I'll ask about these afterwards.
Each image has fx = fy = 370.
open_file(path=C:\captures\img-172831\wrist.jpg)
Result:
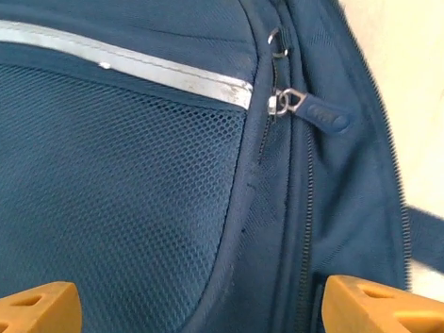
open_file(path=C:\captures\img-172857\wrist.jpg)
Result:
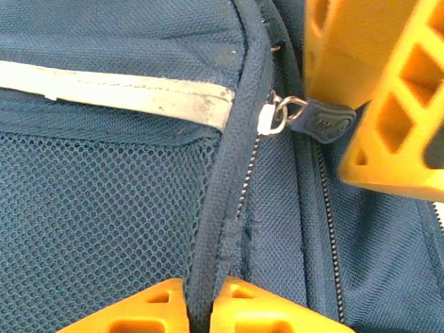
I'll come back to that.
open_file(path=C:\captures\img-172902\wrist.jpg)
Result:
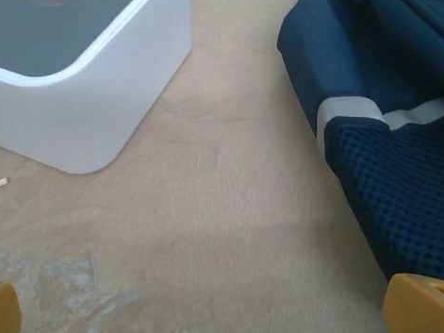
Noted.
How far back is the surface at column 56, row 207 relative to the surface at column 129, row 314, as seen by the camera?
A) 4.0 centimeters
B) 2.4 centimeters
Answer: B)
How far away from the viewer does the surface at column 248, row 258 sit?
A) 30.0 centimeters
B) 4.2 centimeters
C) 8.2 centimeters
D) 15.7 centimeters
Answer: D)
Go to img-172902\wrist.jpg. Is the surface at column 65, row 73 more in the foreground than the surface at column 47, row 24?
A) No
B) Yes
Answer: B)
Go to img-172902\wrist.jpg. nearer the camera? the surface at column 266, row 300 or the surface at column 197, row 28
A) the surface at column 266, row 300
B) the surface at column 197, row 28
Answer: A)
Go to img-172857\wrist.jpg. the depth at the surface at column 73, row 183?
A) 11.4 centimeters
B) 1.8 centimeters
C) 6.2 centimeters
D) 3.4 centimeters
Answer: A)
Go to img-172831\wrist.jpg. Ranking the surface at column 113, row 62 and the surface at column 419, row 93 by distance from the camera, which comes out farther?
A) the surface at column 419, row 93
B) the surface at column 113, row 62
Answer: A)
